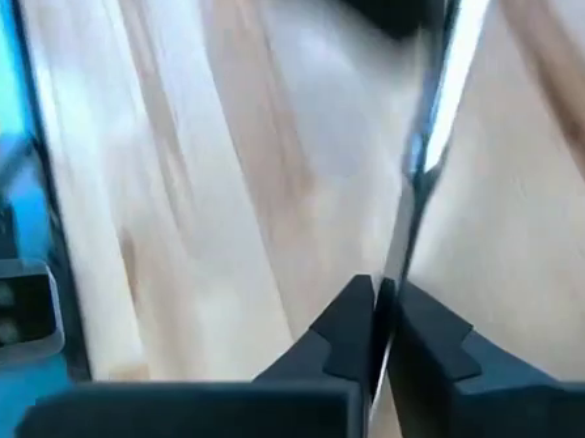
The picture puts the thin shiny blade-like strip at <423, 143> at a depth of 0.098m.
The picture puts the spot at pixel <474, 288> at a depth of 0.092m.
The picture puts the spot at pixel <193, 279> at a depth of 0.158m.
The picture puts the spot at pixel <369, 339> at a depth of 0.068m.
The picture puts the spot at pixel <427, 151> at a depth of 0.097m.
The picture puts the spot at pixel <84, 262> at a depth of 0.218m.
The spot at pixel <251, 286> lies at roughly 0.137m from the camera.
